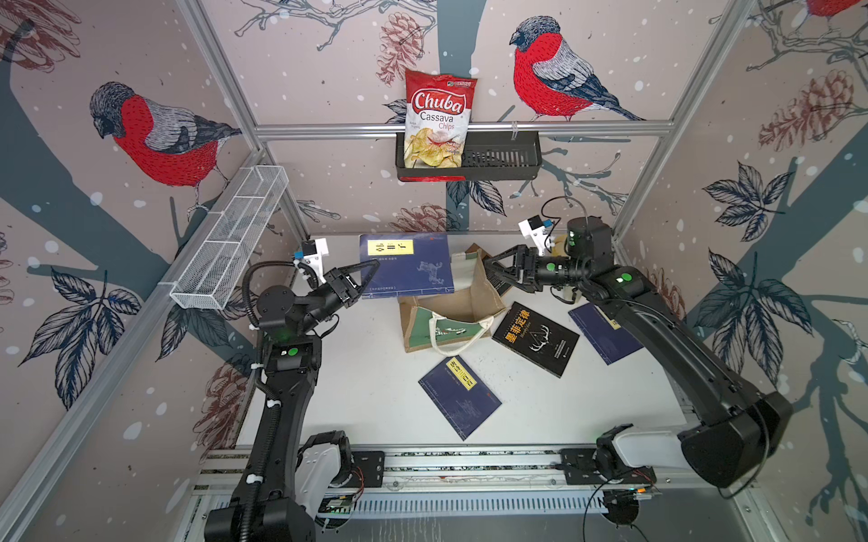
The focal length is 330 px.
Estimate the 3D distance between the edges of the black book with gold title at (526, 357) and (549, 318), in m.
0.148
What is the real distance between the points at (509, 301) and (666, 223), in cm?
52.9
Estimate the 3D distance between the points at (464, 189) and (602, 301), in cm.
72.6
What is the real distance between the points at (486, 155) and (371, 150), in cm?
37.2
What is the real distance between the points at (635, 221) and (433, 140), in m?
0.794
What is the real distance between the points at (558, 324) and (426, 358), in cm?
40.6
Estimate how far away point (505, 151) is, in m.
0.965
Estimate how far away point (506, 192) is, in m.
1.162
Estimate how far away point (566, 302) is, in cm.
62.7
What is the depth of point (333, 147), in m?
1.015
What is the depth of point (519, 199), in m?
1.177
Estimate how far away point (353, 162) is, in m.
1.059
